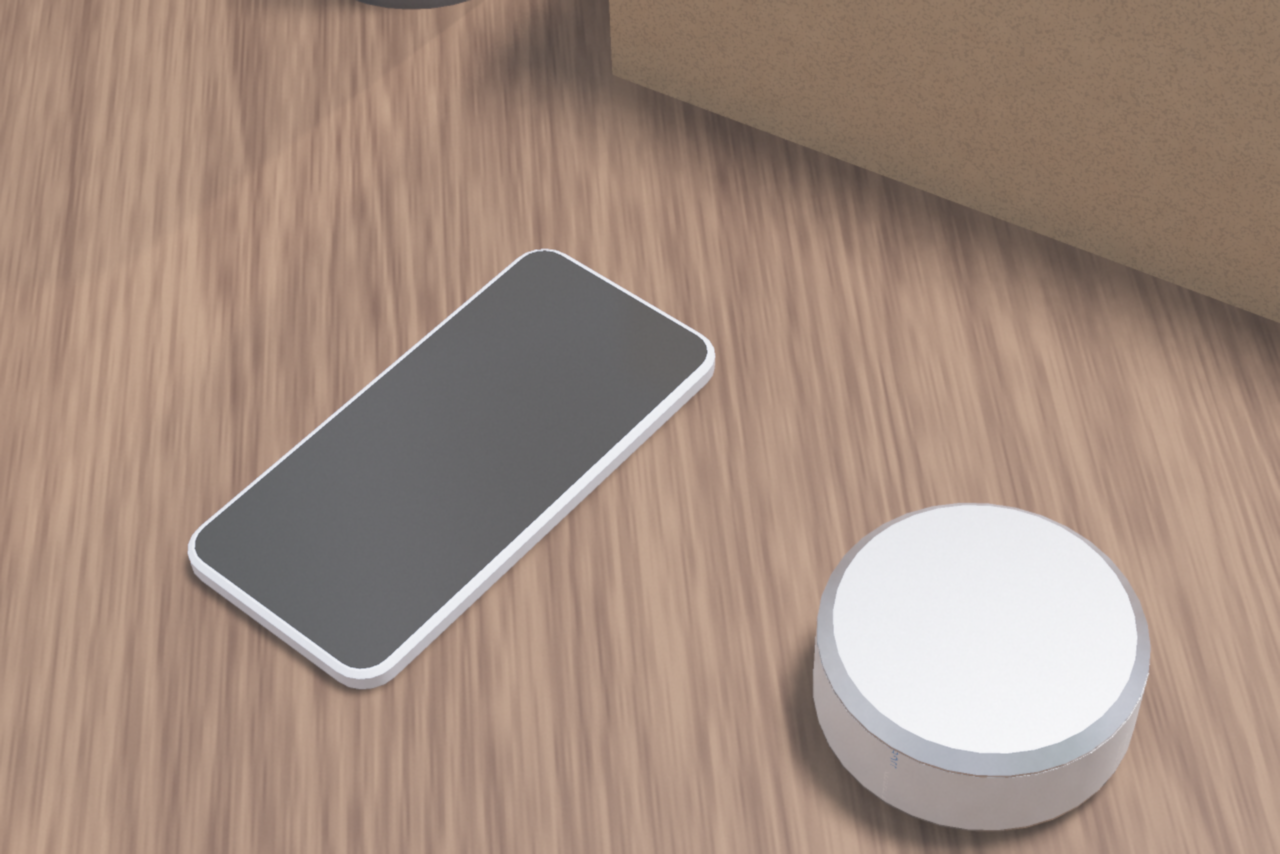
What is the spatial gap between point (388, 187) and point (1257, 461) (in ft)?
0.94

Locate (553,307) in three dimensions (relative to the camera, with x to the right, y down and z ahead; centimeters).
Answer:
(-2.6, -3.6, 69.3)

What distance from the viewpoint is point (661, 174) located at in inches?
29.17

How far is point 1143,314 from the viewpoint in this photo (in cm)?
69.6

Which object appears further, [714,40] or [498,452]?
[714,40]

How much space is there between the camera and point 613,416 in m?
0.66

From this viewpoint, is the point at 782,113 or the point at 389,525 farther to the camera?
the point at 782,113

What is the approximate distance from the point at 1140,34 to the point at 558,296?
18.8 centimetres

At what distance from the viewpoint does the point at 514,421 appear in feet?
2.18

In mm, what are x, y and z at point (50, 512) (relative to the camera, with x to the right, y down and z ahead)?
(-170, 25, 656)

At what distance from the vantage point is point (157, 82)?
2.545ft

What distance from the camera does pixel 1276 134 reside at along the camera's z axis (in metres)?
0.64

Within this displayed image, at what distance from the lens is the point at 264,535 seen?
639 millimetres

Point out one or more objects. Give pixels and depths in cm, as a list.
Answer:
- phone [450,466]: 65.3 cm

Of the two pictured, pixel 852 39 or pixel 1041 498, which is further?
pixel 852 39

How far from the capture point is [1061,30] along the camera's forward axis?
65.8 cm

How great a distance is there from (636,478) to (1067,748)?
16.0 cm

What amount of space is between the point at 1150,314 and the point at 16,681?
1.150 ft
